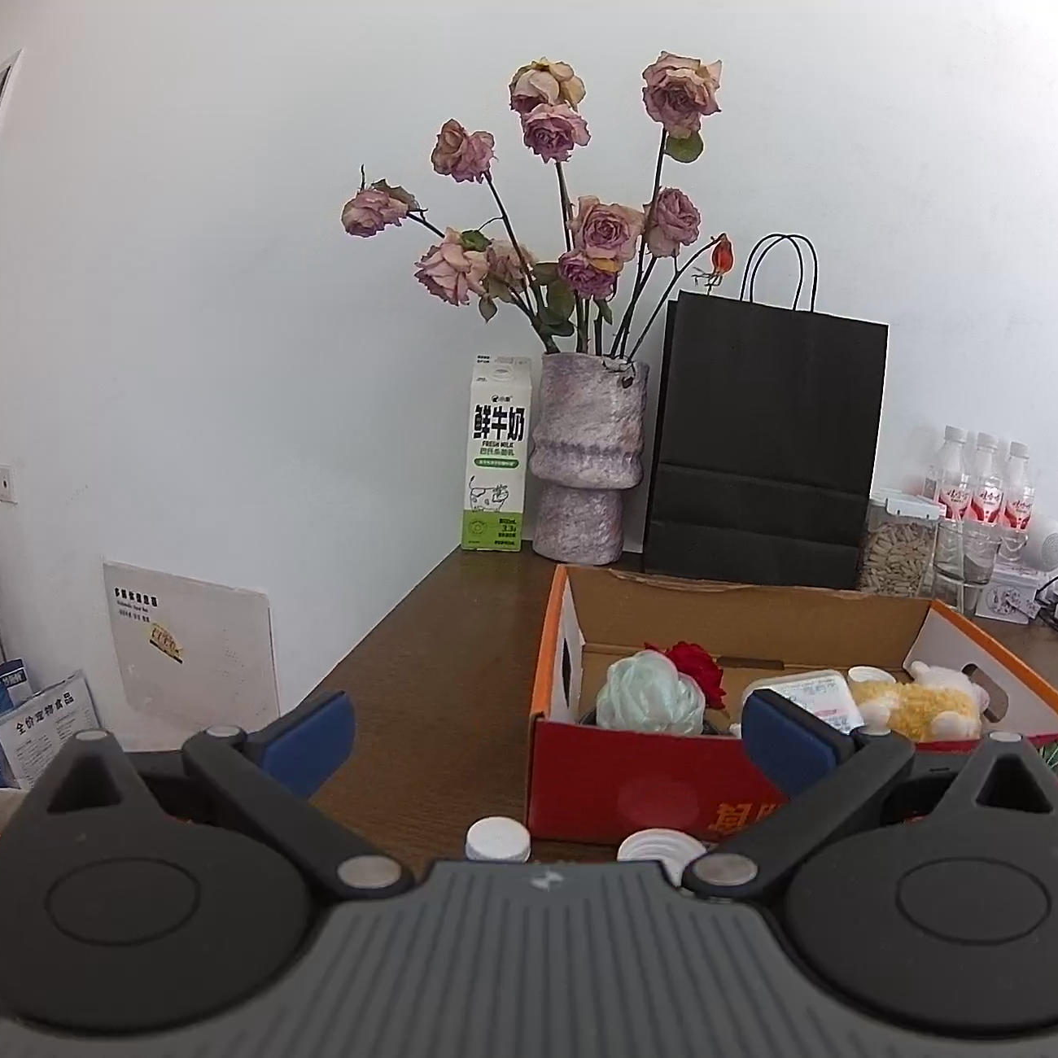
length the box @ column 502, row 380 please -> 23.0 cm.
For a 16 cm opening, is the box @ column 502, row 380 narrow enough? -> Yes.
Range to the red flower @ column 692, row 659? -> 36.5 cm.
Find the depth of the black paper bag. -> 63.9 cm.
